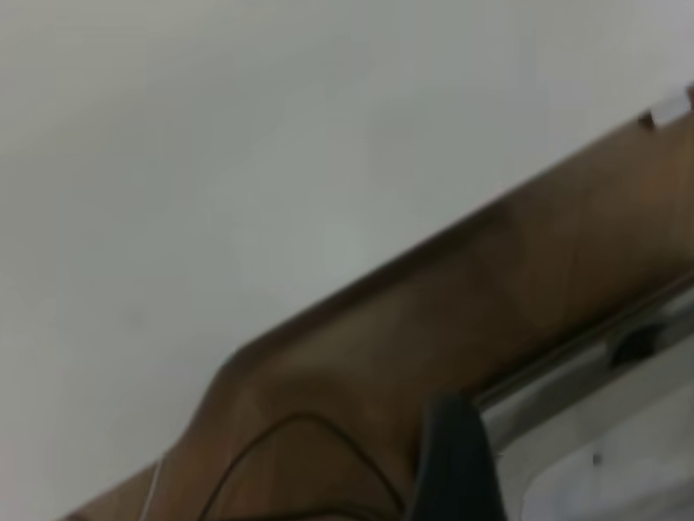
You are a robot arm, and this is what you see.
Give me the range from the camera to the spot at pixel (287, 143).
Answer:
Somewhere near 42.1 cm.
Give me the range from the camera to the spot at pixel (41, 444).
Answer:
Somewhere near 40.8 cm.
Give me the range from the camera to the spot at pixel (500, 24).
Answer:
Somewhere near 42.1 cm.
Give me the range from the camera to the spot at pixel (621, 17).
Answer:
Somewhere near 41.7 cm.
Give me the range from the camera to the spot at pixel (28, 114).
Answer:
Somewhere near 43.0 cm.
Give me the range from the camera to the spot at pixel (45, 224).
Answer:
Somewhere near 42.1 cm.
